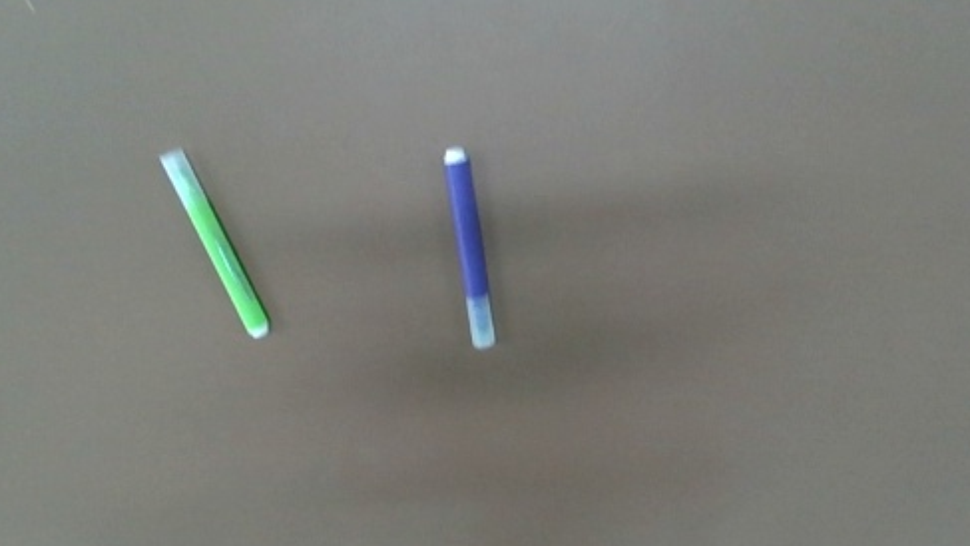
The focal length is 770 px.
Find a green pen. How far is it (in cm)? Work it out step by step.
Pixel: (178, 168)
Opposite edges: (170, 151), (263, 336)
Size in the image = √((263 - 170)² + (336 - 151)²) = 207 px
Actual size ≈ 13.5 cm
Distance from the camera = focal length × actual size / size in the image = 770 × 13.5 / 207 = 50.2 cm
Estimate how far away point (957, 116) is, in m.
0.468
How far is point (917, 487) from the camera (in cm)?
55.4
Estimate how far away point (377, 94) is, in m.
0.479
